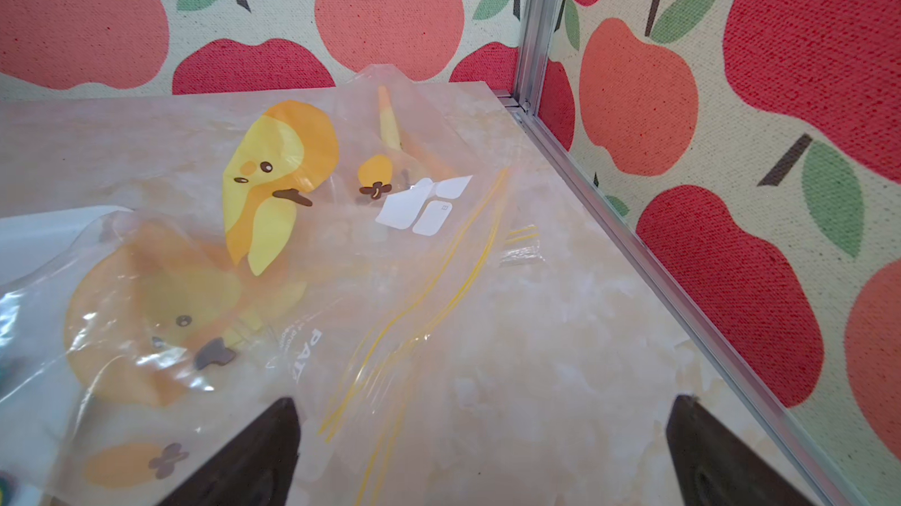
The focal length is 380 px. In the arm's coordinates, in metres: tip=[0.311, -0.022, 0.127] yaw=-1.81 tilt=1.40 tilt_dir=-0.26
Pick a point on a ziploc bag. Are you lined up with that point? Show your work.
Ziploc bag: pixel (346, 258)
Spot straight below the gripper: below the image
Offset right in the image ≈ -0.090 m
Offset up in the image ≈ 0.155 m
Image right, in the arm's axes = (cos(yaw), sin(yaw)) = (cos(-1.81), sin(-1.81)) = (-0.237, -0.972)
Image up, in the arm's axes = (-sin(yaw), cos(yaw)) = (0.972, -0.237)
Move = offset right · image right + offset up · image up = -0.090 · (-0.237, -0.972) + 0.155 · (0.972, -0.237) = (0.172, 0.051) m
Goal = tip + move = (0.311, -0.022) + (0.172, 0.051) = (0.483, 0.029) m
Distance to move = √(0.172² + 0.051²) = 0.179 m
Lined up (within 0.02 m)? 0.179 ≥ 0.02, so no
